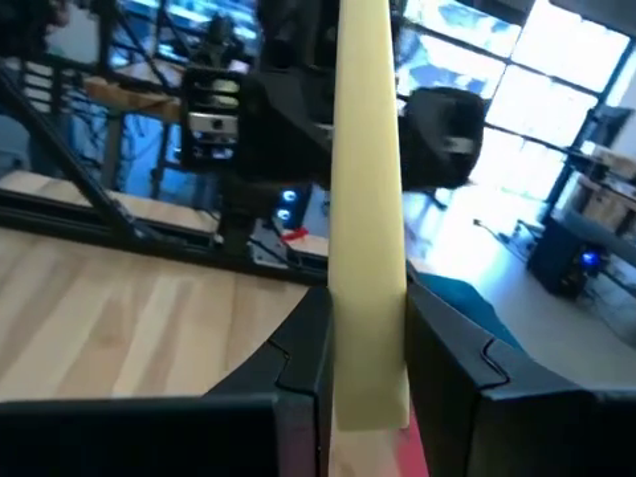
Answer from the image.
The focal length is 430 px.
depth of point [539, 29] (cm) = 427
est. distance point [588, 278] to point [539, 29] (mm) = 2647
